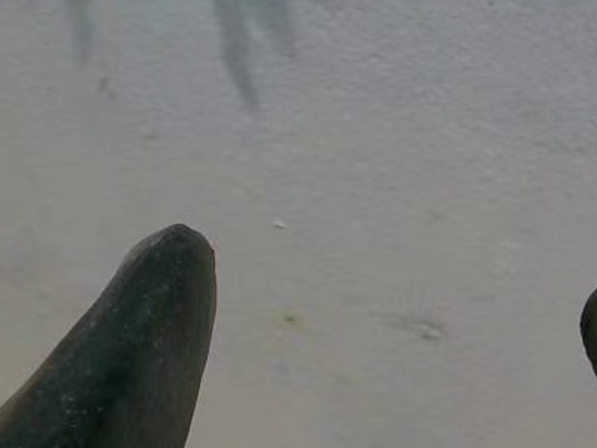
> At what distance from the camera does the spot at pixel (145, 168) appear?
A) 31.4 cm
B) 47.9 cm
C) 111.5 cm
D) 73.1 cm
A) 31.4 cm
> Quick one: the spot at pixel (6, 423) nearer the lens than the spot at pixel (426, 168)?
A) No
B) Yes
B) Yes
> Which one is deeper in the image, the spot at pixel (349, 84) or the spot at pixel (54, 29)?
A) the spot at pixel (349, 84)
B) the spot at pixel (54, 29)
B) the spot at pixel (54, 29)
> What depth does the camera see the spot at pixel (376, 251) at?
A) 27.3 cm
B) 72.2 cm
C) 44.4 cm
A) 27.3 cm
> depth from camera for the spot at pixel (441, 333)
A) 9.4 cm
B) 16.2 cm
C) 27.9 cm
C) 27.9 cm
